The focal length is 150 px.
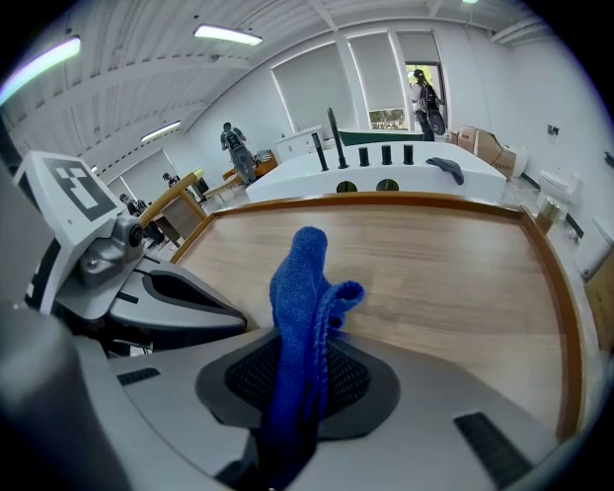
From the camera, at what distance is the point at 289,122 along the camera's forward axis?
2979 mm

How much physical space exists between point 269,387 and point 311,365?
0.032m

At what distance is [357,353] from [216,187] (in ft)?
12.606

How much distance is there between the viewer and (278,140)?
9.804ft

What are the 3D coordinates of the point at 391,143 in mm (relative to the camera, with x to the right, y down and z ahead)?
(621, -755, 925)

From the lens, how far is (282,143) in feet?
9.904

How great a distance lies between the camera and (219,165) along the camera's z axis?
14.020 ft

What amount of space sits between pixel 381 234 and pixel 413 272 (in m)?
0.054

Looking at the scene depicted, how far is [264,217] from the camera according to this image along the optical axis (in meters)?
0.272

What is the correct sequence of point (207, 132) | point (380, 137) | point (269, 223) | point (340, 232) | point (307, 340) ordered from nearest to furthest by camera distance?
point (307, 340) → point (340, 232) → point (269, 223) → point (380, 137) → point (207, 132)

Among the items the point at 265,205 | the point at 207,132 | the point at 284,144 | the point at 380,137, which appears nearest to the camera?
the point at 265,205

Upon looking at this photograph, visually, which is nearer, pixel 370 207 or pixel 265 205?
pixel 370 207

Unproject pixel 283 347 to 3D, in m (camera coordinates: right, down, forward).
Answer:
(-0.014, 0.064, 0.082)

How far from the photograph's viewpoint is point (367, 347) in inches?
2.70

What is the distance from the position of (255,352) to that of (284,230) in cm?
17.4

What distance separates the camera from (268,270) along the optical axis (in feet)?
0.577

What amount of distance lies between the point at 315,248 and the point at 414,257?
0.095 m

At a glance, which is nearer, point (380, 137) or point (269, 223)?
point (269, 223)

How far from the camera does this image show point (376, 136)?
5.380ft

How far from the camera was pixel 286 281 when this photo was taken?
100 mm

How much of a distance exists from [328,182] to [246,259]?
2.221 feet

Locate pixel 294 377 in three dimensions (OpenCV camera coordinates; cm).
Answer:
(-0.7, 8.1, 7.3)

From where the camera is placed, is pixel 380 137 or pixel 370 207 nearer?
pixel 370 207
